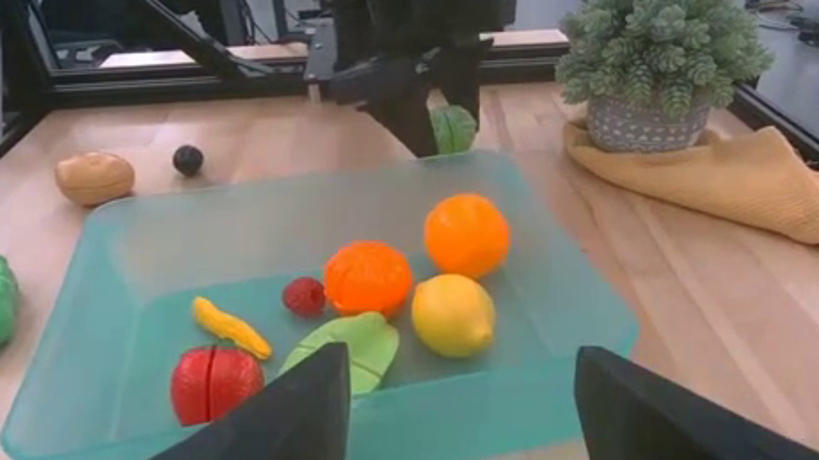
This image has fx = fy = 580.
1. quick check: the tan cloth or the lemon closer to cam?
lemon
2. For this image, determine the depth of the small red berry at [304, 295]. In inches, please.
13.5
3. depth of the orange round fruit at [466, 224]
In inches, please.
13.5
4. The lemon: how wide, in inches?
1.7
